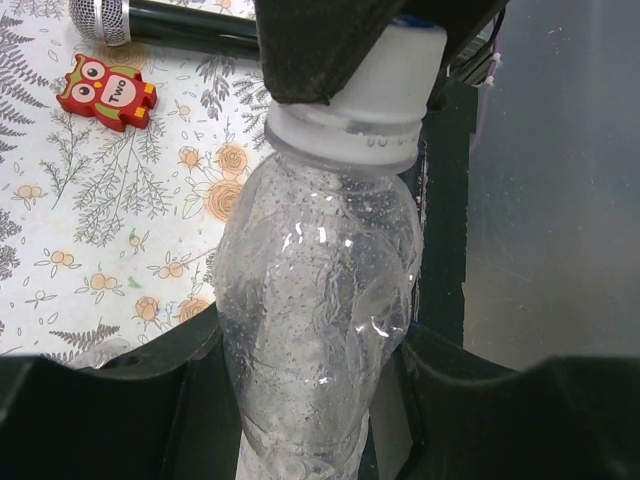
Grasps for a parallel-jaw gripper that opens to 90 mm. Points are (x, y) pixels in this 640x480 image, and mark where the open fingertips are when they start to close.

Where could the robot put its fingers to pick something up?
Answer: [[66, 67], [153, 127]]

